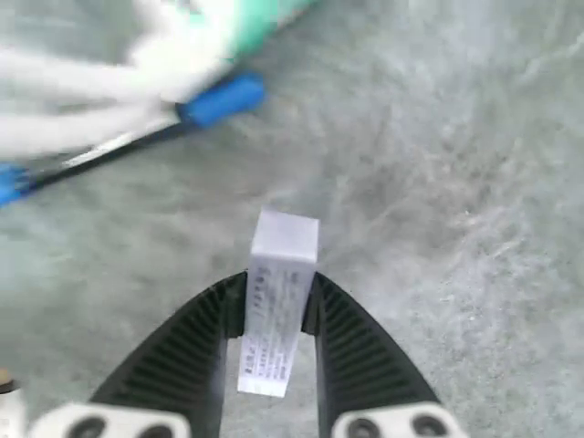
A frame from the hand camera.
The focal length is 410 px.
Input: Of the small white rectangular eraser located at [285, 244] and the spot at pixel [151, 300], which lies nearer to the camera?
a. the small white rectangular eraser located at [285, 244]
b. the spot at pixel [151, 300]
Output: a
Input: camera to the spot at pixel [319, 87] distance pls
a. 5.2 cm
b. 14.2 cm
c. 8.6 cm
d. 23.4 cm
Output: b
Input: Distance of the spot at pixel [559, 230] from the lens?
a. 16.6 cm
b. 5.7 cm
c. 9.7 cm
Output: a
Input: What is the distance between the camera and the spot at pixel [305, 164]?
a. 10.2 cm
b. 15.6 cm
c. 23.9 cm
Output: b
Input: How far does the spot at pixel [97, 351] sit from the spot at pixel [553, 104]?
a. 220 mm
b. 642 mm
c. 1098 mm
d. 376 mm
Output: a
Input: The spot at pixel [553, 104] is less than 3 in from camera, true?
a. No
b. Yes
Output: a
